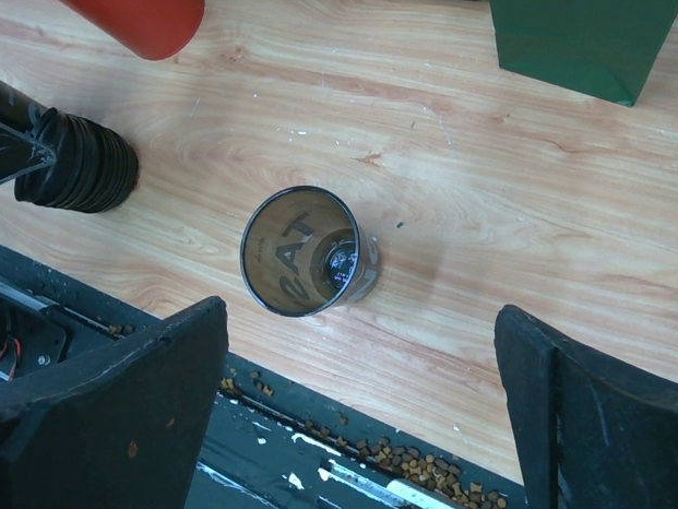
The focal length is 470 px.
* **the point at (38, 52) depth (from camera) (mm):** 604
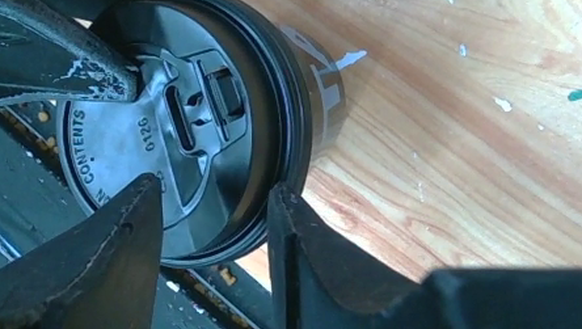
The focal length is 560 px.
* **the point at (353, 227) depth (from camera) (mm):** 262
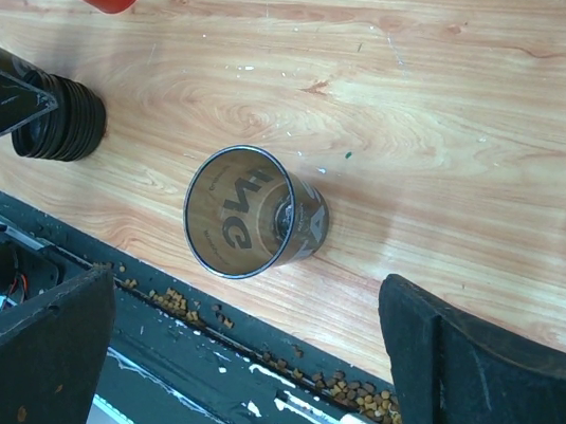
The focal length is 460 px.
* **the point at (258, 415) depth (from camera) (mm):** 384
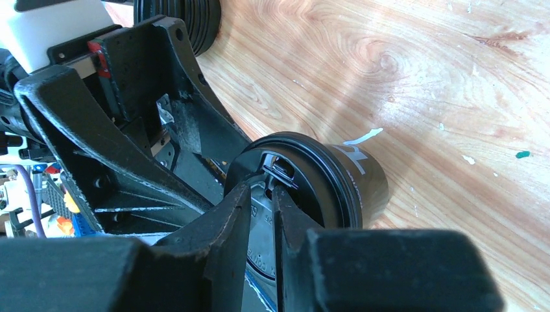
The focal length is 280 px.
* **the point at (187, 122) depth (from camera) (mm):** 209
